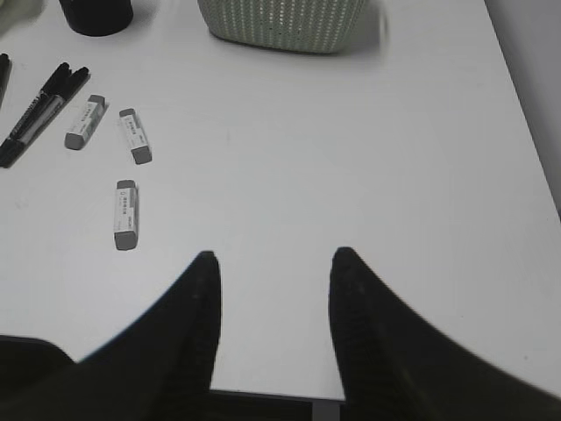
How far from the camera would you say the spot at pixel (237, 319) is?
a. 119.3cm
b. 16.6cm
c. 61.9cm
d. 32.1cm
d.
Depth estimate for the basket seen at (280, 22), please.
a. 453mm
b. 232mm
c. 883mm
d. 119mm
a.
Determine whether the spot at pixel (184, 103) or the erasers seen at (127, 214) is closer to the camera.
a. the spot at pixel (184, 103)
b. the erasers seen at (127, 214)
b.
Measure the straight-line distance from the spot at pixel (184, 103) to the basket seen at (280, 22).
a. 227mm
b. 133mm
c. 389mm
b.
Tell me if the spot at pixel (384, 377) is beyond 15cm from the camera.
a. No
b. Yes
a.
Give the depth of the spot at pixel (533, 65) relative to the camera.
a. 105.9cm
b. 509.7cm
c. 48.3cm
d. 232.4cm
c.
